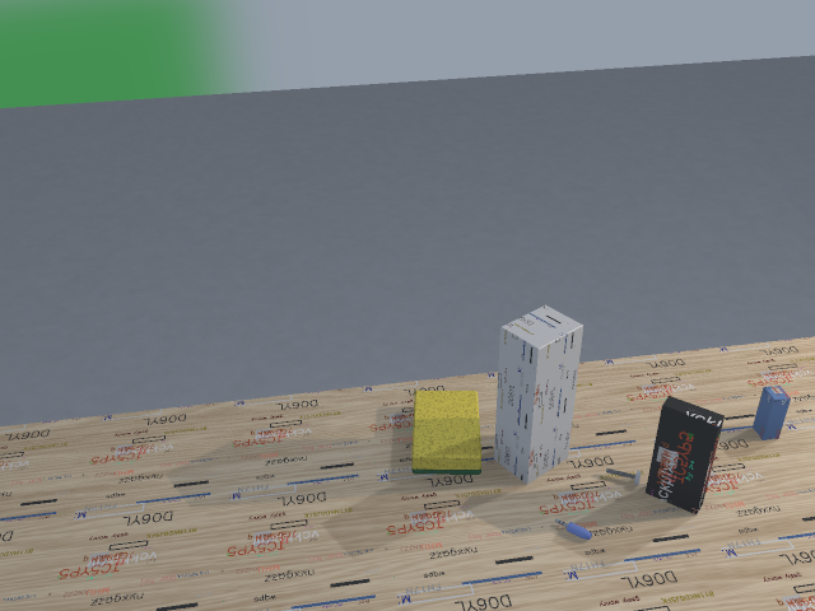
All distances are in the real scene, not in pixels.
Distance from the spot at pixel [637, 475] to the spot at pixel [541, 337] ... 191 millimeters
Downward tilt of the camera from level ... 32 deg
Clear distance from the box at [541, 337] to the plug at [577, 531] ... 55 millimeters
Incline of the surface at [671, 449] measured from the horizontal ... 90 deg
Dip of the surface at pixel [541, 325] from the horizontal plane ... 0 deg
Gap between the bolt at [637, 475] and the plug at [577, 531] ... 82 millimeters
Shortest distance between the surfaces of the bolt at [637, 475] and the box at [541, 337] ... 43 millimeters
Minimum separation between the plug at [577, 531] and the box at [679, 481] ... 87 millimeters
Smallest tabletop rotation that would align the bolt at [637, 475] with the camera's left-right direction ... 22 deg
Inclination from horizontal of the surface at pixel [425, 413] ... 0 deg
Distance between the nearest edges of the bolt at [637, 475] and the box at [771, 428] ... 157 millimeters
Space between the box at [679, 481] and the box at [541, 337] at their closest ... 87 millimeters
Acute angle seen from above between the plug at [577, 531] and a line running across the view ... 36 deg
